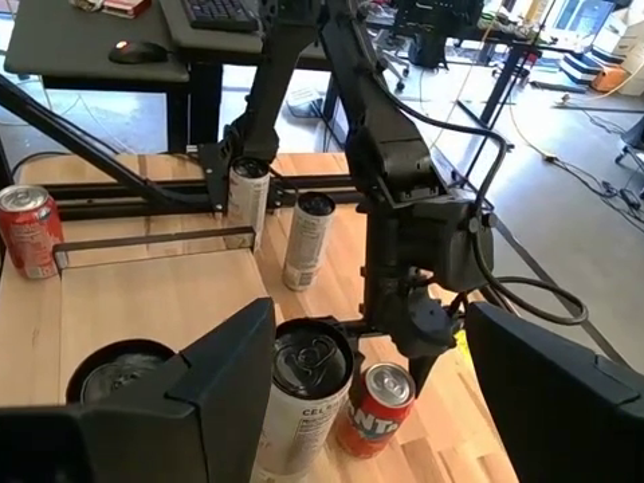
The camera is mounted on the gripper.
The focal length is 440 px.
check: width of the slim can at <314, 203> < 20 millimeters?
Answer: no
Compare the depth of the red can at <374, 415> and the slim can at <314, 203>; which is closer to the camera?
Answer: the red can
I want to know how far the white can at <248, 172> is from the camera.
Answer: 63 centimeters
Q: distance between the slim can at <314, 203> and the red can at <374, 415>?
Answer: 29 centimeters
